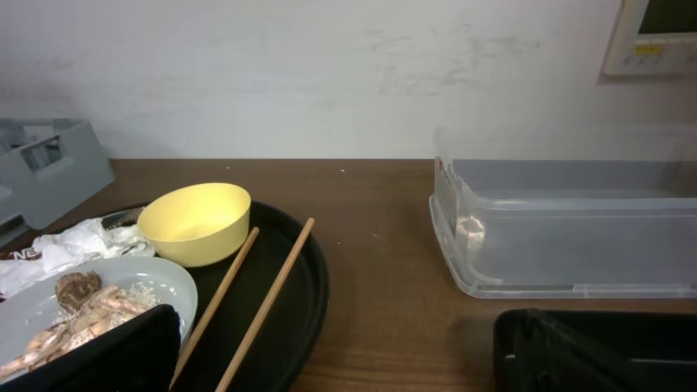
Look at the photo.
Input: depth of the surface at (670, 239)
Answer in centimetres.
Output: I'd estimate 28.9 centimetres.
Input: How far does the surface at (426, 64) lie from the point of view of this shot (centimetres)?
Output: Estimated at 54.1 centimetres.
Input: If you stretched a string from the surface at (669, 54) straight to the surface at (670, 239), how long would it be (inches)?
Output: Straight line: 14.2 inches.
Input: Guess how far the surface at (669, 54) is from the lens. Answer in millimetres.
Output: Somewhere near 493 millimetres.
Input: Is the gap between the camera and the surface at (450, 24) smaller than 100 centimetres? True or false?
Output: True.
